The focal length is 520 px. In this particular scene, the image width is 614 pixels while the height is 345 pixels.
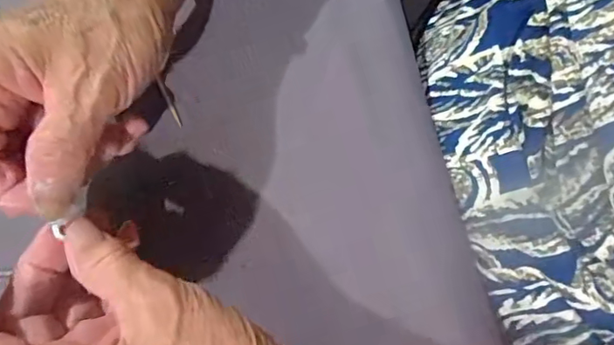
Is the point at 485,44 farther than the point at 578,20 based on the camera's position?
Yes

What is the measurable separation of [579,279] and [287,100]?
0.587 feet

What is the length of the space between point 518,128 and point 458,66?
54mm

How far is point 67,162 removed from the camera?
210 millimetres

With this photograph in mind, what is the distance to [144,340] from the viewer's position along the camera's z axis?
0.619 ft

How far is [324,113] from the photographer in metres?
0.298

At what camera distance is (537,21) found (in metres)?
0.249

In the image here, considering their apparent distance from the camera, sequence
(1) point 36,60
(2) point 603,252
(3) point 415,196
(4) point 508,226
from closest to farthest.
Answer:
(1) point 36,60, (2) point 603,252, (4) point 508,226, (3) point 415,196

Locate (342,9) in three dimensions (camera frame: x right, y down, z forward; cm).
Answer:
(2.1, -9.6, 30.3)

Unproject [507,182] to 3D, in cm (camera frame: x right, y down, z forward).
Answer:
(10.5, 0.6, 26.6)

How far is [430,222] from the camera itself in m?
0.292

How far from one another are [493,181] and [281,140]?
0.385 feet

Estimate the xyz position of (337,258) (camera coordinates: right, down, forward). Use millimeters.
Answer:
(17, 46, 276)

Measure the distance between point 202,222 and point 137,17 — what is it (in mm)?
110

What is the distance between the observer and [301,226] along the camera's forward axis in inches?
10.99

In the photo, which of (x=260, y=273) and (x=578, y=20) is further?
(x=260, y=273)

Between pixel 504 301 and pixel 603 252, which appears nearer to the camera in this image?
pixel 603 252

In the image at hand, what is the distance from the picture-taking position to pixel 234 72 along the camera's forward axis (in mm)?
294

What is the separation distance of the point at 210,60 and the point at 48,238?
12.8 centimetres

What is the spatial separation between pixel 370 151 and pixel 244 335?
14.0cm

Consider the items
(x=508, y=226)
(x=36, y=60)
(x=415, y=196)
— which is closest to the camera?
(x=36, y=60)

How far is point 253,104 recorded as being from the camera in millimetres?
292

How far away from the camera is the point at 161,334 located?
18.9 centimetres
